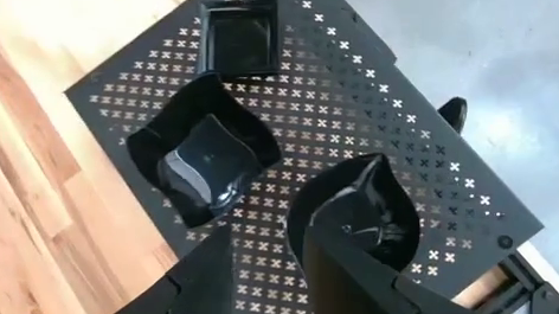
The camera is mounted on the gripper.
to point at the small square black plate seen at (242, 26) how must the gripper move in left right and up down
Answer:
Left by 0.8cm, up by 5.8cm.
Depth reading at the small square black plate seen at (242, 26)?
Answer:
~30.8cm.
